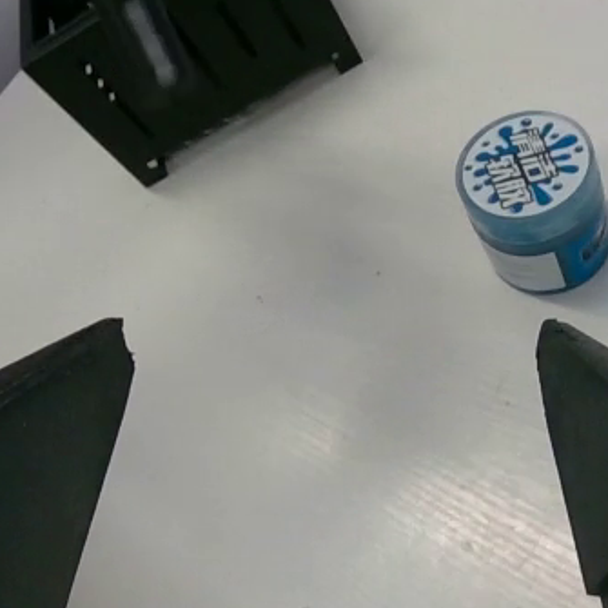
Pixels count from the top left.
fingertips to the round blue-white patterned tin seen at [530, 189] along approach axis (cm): 14.1
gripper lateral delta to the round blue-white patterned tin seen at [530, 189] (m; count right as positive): 0.081
